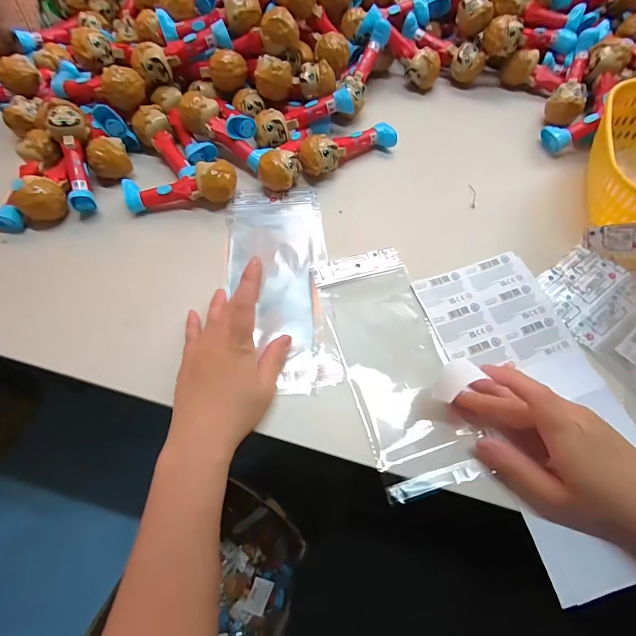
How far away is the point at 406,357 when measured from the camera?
34.3 cm

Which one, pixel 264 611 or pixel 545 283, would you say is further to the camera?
pixel 264 611

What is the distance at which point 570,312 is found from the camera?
36.4cm

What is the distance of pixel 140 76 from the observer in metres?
0.438

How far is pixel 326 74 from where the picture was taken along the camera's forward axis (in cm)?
44.2

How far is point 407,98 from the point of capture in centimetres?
51.8

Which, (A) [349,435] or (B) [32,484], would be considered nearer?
(A) [349,435]

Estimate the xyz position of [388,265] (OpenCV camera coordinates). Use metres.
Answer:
(0.077, -0.057, 0.391)

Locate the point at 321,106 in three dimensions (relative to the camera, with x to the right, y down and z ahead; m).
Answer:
(0.005, -0.258, 0.441)

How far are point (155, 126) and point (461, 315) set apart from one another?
42.0 centimetres

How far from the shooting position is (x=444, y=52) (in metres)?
0.509

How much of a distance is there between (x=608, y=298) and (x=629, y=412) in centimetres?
11.8

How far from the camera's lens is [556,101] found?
1.516ft

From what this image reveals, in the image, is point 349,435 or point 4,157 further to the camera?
point 4,157

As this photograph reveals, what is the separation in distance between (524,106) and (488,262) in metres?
0.272

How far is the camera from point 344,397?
33.0cm

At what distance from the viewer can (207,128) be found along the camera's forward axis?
432 millimetres

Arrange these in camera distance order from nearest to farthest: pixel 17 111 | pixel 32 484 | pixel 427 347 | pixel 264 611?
pixel 427 347 → pixel 17 111 → pixel 264 611 → pixel 32 484

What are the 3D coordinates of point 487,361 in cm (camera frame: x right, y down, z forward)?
(16.2, 4.2, 34.6)

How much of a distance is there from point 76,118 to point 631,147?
664 millimetres

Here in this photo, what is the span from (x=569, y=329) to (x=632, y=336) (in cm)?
5.7

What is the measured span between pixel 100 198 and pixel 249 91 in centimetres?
22.7

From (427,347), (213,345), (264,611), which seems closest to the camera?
(213,345)
